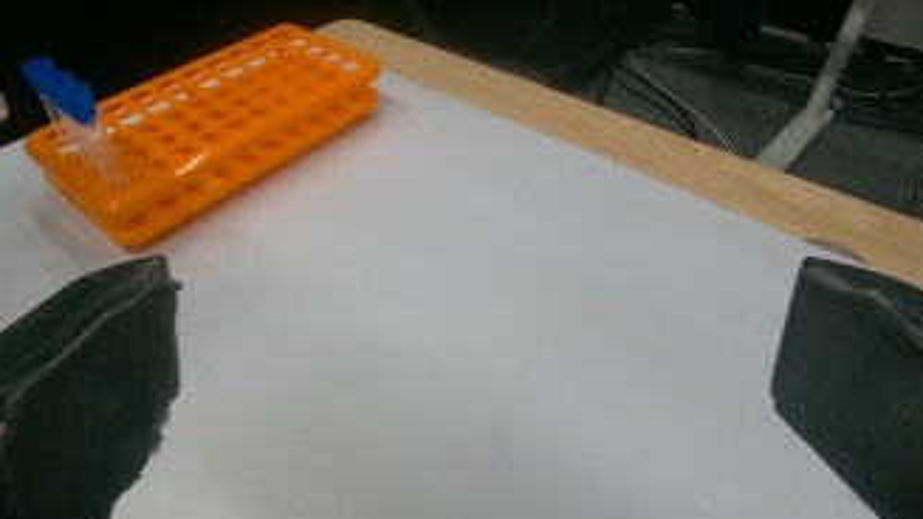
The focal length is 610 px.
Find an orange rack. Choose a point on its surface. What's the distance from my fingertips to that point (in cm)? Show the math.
Where the fingertips would meet: at (459, 291), depth ≈ 11.2 cm
Orange rack: at (224, 114), depth ≈ 44.3 cm
Forward = object depth − fingertip depth = 44.3 − 11.2 = 33.1 cm
Right of the fingertips ≈ -14.4 cm
Down from the fingertips ≈ -10.4 cm
Straight-line distance = √(forward² + right² + down²) = √(33.1² + (-14.4)² + (-10.4)²) = 37.6 cm
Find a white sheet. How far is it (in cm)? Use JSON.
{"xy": [478, 401], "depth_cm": 31.2}
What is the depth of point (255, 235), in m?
0.411
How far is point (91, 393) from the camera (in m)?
0.068
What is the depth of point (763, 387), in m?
0.311
